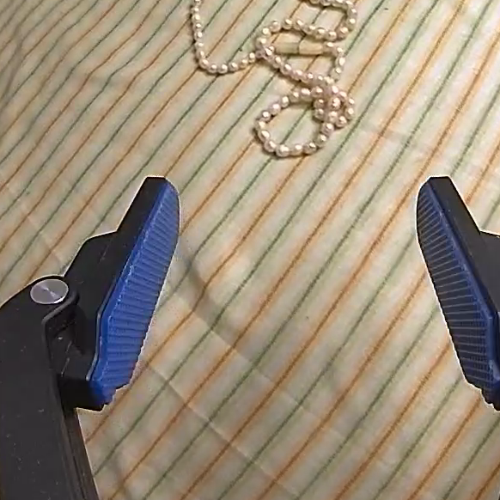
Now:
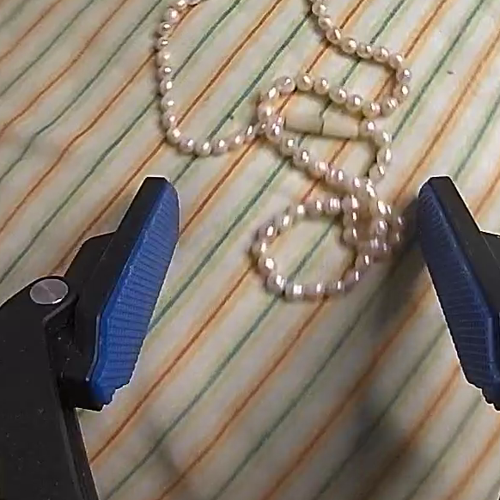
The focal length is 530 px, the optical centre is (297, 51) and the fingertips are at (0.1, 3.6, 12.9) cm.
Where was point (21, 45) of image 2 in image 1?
[100, 23]
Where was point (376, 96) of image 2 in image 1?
[334, 27]
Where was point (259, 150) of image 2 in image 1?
[259, 67]
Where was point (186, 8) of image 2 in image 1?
out of view
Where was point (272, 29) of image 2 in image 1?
out of view
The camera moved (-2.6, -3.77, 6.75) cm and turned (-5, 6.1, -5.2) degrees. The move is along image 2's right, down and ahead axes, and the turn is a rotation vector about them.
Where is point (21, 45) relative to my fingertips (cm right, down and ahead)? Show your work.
Same point in image 1: (100, 23)
Lens distortion: significant, but it mostly cancels in the depth
Corrected for the turn = (100, 23) rotated by (5, -6.1, 5.2) degrees = (36, -48)
Shift in y = -48 − 45 = -93 px
Pixels from centre = -48 − 51 = -99 px
Depth = (focal length × move down − pixels from centre × move ahead) ÷ shift = (530 × (-3.77) − (-99) × 6.75) ÷ (-93) = (-1998.1 − (-668.25)) ÷ (-93) = -1329.85 ÷ (-93) = 14.3 cm
Right of the camera ≈ -8.2 cm
Down from the camera ≈ -0.2 cm
From the fingertips = (right, down, depth) − fingertips = (-8.2, -0.2, 14.3) − (0.1, 3.6, 12.9) = (-8.3, -3.8, 1.4) cm
Would the fingertips close on that exact spot? no
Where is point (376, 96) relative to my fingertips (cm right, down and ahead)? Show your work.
Same point in image 1: (334, 27)
Lens distortion: small
Corrected for the turn = (334, 27) rotated by (5, -6.1, 5.2) degrees = (282, -19)
Shift in y = -19 − 96 = -115 px
Pixels from centre = -19 − 51 = -70 px
Depth = (focal length × move down − pixels from centre × move ahead) ÷ shift = (530 × (-3.77) − (-70) × 6.75) ÷ (-115) = (-1998.1 − (-472.5)) ÷ (-115) = -1525.6 ÷ (-115) = 13.3 cm
Right of the camera = (x − centre x) × depth ÷ focal length = (376 − 297) × 13.3 ÷ 530 = 2.0 cm
Down from the camera = (y − centre y) × depth ÷ focal length = (96 − 51) × 13.3 ÷ 530 = 1.1 cm
From the fingertips = (right, down, depth) − fingertips = (2.0, 1.1, 13.3) − (0.1, 3.6, 12.9) = (1.9, -2.5, 0.4) cm
Would the fingertips close on that exact spot? no
